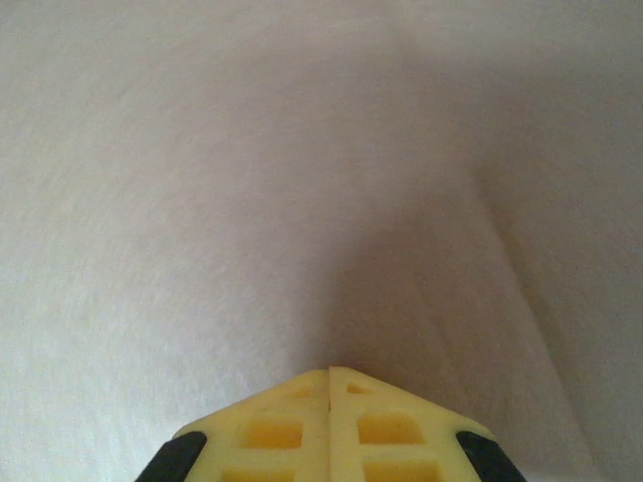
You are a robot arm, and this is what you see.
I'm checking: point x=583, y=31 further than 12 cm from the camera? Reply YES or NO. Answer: NO
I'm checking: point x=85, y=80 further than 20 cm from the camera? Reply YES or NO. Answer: NO
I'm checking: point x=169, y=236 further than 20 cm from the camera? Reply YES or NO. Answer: NO
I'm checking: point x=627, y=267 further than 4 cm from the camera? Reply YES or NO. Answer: YES
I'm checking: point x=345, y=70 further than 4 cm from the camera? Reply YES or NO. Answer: YES
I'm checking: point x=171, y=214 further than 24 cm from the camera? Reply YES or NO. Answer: NO
